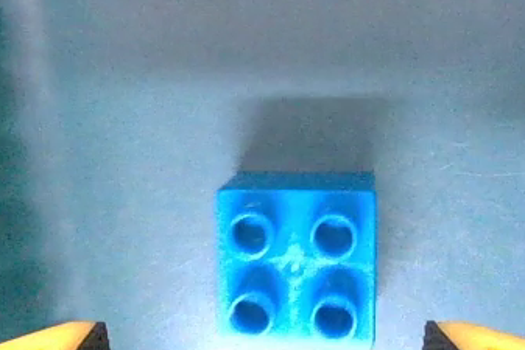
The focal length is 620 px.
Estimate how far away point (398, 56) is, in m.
0.131
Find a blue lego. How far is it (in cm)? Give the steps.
Pixel: (298, 257)
Edge pixels: (297, 175), (297, 338)
Size in pixels = 338 − 175 = 163 px
True size ≈ 3.2 cm
Distance from the camera = focal length × true size ÷ size in pixels = 620 × 3.2 ÷ 163 = 12.2 cm
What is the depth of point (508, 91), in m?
0.128
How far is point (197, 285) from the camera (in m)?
0.143
